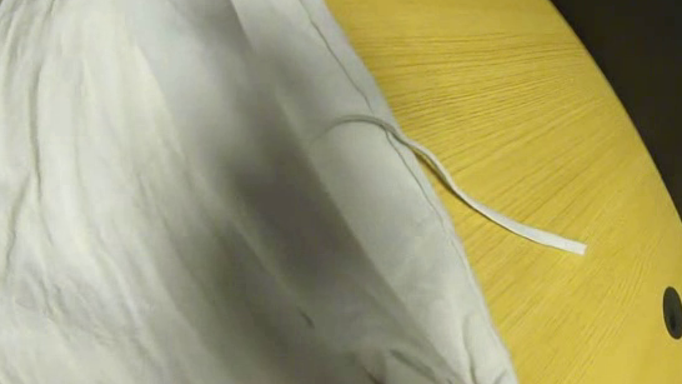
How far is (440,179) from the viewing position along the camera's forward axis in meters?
0.198

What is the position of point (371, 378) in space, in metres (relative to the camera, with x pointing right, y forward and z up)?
(0.007, 0.123, -0.071)

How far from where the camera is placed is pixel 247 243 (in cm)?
13.3

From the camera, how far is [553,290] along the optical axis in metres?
0.204

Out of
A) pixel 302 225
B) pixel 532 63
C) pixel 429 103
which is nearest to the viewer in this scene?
pixel 302 225

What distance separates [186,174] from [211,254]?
0.032m

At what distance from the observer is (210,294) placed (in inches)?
4.80

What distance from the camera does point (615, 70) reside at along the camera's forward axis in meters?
0.365

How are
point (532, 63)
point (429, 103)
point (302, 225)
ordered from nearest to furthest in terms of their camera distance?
point (302, 225)
point (429, 103)
point (532, 63)

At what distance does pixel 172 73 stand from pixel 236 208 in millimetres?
69

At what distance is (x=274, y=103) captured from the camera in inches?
6.23

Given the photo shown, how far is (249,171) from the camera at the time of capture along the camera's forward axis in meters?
0.141

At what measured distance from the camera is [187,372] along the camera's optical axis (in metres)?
0.110

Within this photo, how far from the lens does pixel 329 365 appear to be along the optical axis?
0.401ft

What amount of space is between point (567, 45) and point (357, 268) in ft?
1.278

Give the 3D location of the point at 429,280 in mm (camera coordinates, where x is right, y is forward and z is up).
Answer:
(34, 151, -40)

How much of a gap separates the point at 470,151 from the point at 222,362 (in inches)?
6.88

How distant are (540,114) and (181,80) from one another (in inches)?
9.73

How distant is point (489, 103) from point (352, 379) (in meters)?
0.208

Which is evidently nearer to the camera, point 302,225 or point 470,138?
point 302,225

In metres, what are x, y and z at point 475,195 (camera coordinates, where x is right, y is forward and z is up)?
(0.071, 0.205, -0.002)

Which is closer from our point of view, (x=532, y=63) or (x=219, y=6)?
(x=219, y=6)

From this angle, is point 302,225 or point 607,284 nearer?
point 302,225
